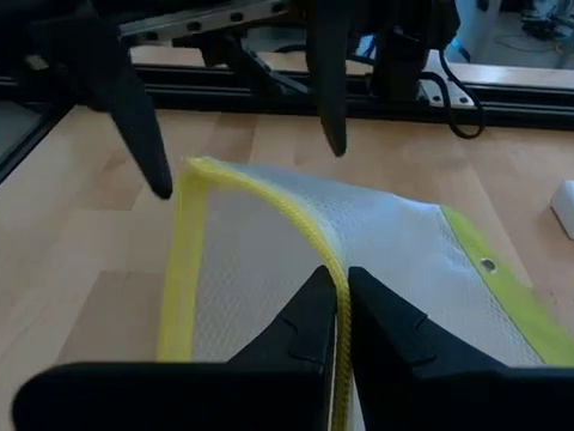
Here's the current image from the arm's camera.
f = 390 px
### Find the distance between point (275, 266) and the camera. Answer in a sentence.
The distance from the camera to point (275, 266) is 26 centimeters.

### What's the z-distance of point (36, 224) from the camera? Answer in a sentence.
The camera sees point (36, 224) at a depth of 30 centimeters.

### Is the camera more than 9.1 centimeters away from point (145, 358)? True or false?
true

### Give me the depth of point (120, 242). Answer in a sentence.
From where the picture was taken, point (120, 242) is about 29 centimeters away.

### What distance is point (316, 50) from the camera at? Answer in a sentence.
Point (316, 50) appears at a camera distance of 17 centimeters.

